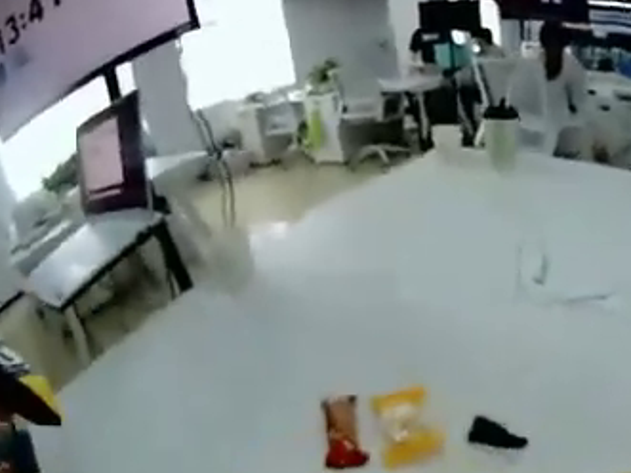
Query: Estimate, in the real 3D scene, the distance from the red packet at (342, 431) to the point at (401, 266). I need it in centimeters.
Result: Roughly 29.7 centimeters in a straight line.
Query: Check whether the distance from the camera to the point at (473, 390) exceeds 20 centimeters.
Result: Yes
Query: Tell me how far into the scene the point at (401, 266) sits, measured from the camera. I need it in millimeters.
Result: The camera is 565 millimeters from the point at (401, 266).
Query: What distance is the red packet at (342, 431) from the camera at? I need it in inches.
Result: The red packet at (342, 431) sits about 12.4 inches away.
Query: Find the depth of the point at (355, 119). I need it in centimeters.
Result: It's roughly 368.3 centimeters from the lens.
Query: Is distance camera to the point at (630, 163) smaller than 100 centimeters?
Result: No
